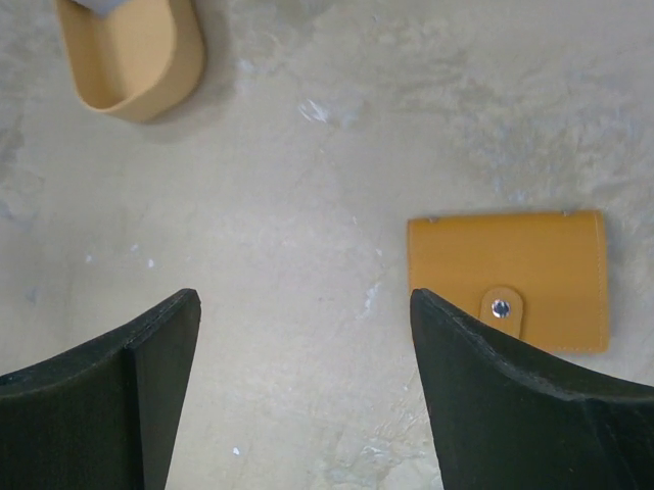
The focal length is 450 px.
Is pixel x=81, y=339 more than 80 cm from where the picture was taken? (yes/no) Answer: No
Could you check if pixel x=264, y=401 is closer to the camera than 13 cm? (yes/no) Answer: No
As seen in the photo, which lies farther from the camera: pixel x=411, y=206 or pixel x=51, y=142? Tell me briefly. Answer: Pixel x=51, y=142.
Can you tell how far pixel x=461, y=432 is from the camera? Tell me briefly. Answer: Depth: 10.3 cm.
